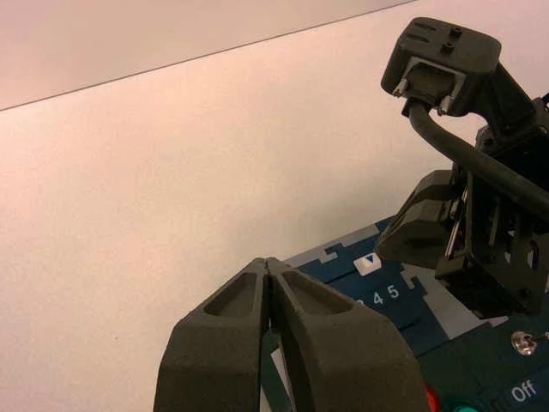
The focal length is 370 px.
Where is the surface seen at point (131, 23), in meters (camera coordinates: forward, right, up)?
(0.476, -0.189, 0.242)

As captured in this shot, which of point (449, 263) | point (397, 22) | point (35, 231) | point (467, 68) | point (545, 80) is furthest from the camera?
point (397, 22)

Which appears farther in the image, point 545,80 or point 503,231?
point 545,80

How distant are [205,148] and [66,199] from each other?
7.14 inches

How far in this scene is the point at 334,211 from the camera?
444mm

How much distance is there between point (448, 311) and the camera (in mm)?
307

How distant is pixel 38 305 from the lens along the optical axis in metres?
0.367

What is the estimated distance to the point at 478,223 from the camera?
196 mm

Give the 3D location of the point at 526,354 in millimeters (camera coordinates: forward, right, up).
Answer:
(295, 189, -113)

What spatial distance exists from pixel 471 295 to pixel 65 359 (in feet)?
1.161

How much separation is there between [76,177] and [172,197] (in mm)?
128

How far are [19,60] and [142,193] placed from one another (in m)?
0.242

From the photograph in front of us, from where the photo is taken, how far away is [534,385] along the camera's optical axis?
0.285 meters

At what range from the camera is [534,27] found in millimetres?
630

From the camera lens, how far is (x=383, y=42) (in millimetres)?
595

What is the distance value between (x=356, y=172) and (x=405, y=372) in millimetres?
415

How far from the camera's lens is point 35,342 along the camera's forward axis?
34.9cm

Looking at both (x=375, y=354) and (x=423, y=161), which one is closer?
(x=375, y=354)

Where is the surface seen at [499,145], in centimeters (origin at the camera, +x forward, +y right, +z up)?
(20.0, 11.4, 3.1)

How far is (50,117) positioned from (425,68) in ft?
1.622

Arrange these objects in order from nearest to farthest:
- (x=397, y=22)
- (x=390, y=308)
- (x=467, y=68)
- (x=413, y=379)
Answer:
1. (x=413, y=379)
2. (x=467, y=68)
3. (x=390, y=308)
4. (x=397, y=22)

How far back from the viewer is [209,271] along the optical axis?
39.8 cm

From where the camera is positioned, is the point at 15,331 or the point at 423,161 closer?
the point at 15,331
